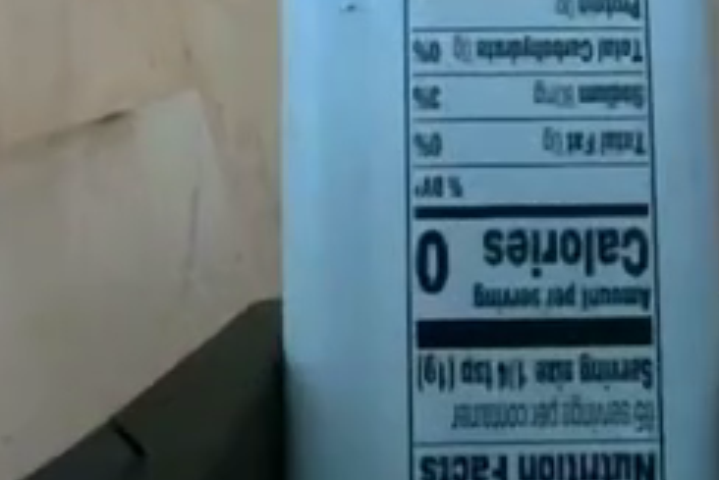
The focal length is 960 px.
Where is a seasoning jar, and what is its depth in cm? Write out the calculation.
Location: (502, 290)
Endpoints: (283, 246), (713, 237)
Apparent span = sqrt((713 - 283)^2 + (246 - 237)^2) = 430 px
Actual span: about 3.9 cm
Distance = focal length * actual span / apparent span = 960 * 3.9 / 430 = 8.7 cm
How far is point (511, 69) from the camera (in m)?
0.087
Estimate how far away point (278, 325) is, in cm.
9.7
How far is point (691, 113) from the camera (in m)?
0.088
